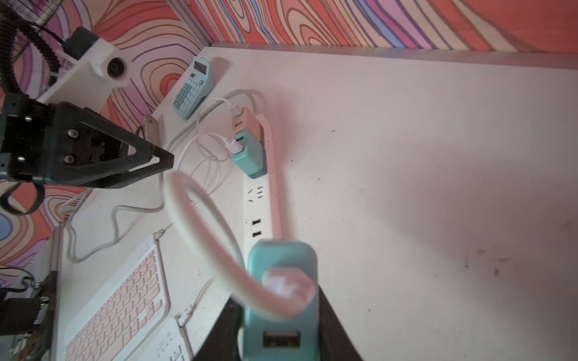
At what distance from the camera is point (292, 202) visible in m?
0.26

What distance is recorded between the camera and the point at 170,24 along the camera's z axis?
648mm

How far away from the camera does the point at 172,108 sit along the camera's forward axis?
1.957 feet

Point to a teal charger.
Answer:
(282, 321)

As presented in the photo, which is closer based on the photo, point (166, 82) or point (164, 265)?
point (164, 265)

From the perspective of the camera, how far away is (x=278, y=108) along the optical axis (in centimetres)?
35.8

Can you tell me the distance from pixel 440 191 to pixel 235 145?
0.704 ft

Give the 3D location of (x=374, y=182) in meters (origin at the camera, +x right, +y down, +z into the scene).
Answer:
(0.105, 0.002, 0.222)

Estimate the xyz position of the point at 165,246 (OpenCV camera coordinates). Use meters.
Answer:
(-0.198, 0.106, 0.350)

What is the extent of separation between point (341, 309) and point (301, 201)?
0.12 m

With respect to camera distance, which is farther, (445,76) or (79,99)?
(445,76)

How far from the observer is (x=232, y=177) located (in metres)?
0.34

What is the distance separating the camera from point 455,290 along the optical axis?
157mm

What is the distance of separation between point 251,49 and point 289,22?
15.7 centimetres

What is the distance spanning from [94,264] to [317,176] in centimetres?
51.9

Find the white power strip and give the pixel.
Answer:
[261,206]

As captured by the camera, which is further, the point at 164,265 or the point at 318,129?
the point at 164,265

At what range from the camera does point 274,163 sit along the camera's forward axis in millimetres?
299

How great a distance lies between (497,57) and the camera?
22.7 cm
